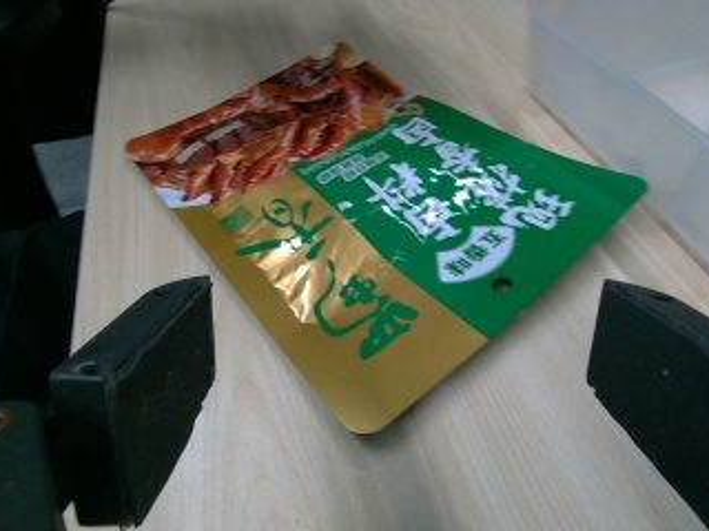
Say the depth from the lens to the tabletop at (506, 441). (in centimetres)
about 16.2 cm
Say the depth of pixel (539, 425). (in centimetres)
about 16.4 cm
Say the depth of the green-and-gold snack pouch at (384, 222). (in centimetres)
about 21.8 cm
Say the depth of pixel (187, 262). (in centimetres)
about 22.9 cm
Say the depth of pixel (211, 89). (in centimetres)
about 32.7 cm
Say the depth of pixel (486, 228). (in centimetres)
about 21.0 cm
